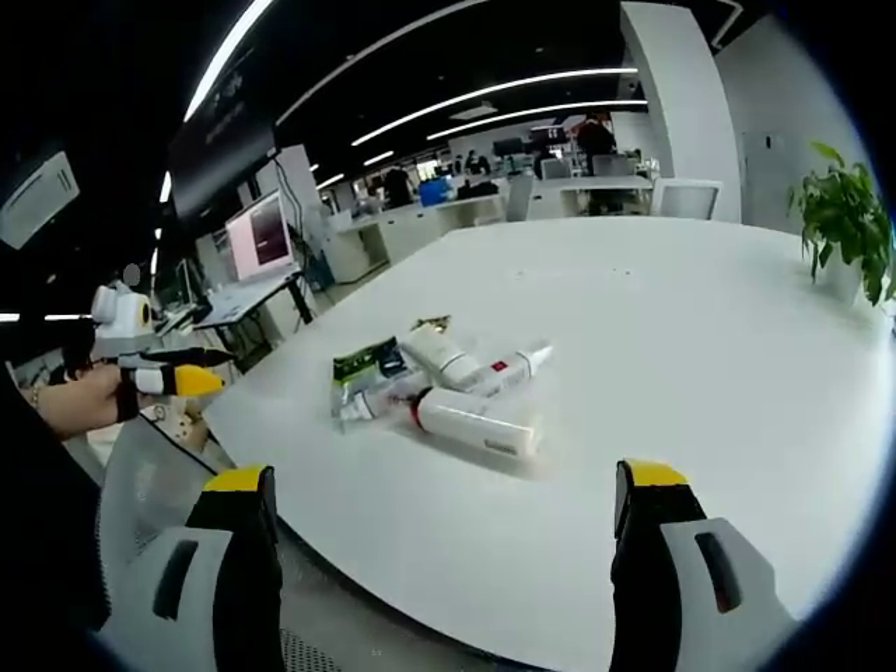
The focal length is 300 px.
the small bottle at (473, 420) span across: 1.7 in
